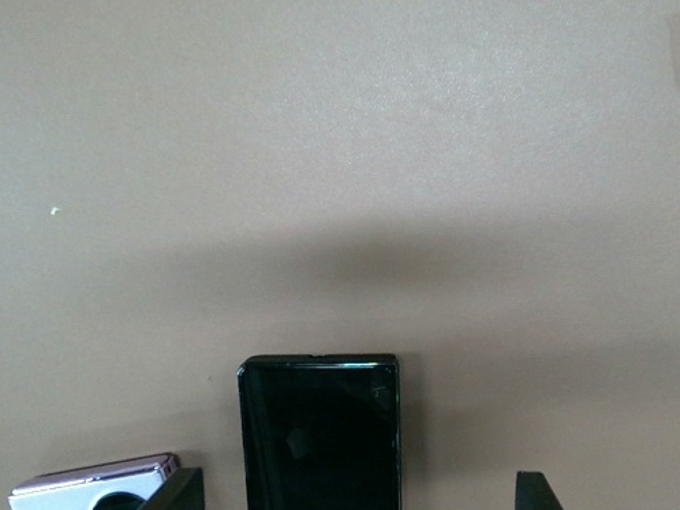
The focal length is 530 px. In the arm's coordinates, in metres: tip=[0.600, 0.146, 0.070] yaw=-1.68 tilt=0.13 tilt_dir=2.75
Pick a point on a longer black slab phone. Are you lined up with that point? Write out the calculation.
Longer black slab phone: at (318, 413)
Where the gripper would land: (376, 392)
Offset right in the picture ≈ -0.025 m
Offset up in the picture ≈ -0.009 m
Picture right, in the arm's axes = (cos(yaw), sin(yaw)) = (cos(-1.68), sin(-1.68)) = (-0.109, -0.994)
Picture up, in the arm's axes = (-sin(yaw), cos(yaw)) = (0.994, -0.109)
Move = offset right × picture right + offset up × picture up = -0.025 × (-0.109, -0.994) + (-0.009) × (0.994, -0.109) = (-0.006, 0.026) m
Goal = tip + move = (0.600, 0.146) + (-0.006, 0.026) = (0.594, 0.172) m
Distance to move = √((-0.006)² + 0.026²) = 0.027 m
Lined up (within 0.02 m)? 0.027 ≥ 0.02, so no
